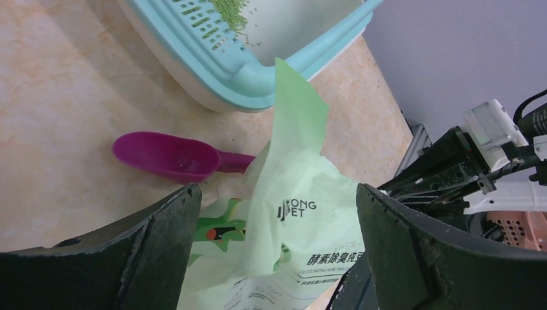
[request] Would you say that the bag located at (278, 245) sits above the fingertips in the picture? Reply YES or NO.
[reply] NO
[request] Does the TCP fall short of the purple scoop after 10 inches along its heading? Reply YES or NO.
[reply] NO
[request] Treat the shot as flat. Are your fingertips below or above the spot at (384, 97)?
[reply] below
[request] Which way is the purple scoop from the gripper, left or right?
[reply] left
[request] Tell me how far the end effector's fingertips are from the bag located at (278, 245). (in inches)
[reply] about 2.2 inches
